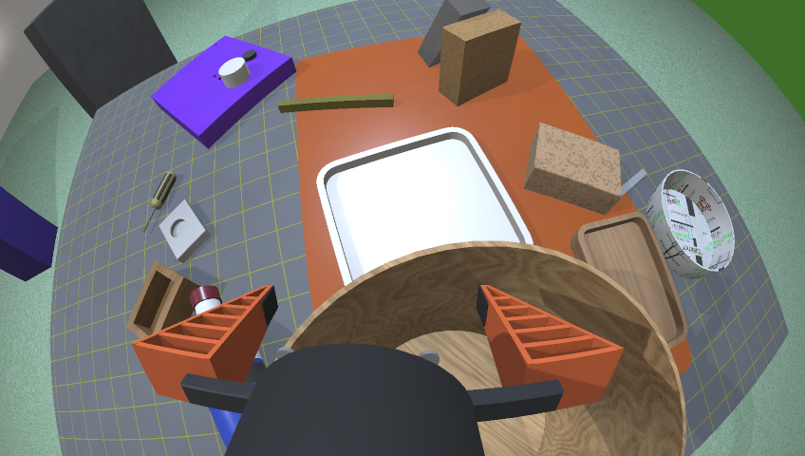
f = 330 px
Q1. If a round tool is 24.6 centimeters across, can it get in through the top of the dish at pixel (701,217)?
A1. No

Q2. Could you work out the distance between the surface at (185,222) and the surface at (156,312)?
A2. About 10.7 centimeters

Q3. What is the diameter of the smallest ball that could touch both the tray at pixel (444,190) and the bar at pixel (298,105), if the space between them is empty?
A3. About 6.9 centimeters

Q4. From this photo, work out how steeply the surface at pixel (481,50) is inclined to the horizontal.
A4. About 90°

